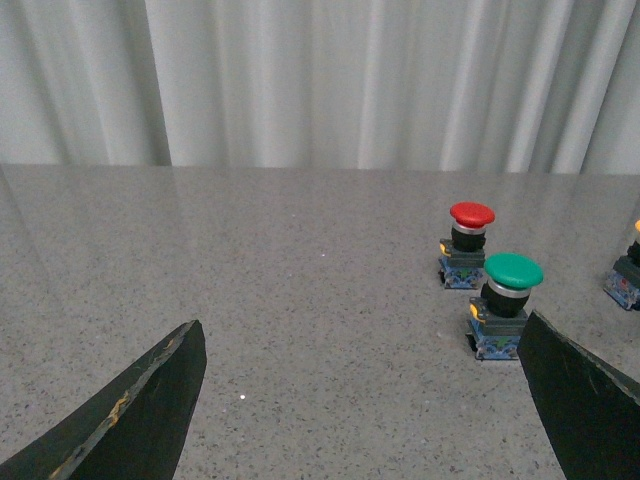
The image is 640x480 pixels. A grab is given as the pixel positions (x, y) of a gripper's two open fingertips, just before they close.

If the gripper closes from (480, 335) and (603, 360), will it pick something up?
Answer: No

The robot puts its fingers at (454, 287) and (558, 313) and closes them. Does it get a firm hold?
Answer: Yes

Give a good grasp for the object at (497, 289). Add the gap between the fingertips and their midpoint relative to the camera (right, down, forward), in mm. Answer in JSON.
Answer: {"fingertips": [[461, 289], [549, 315]], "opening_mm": 60, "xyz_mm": [132, 40, 284]}

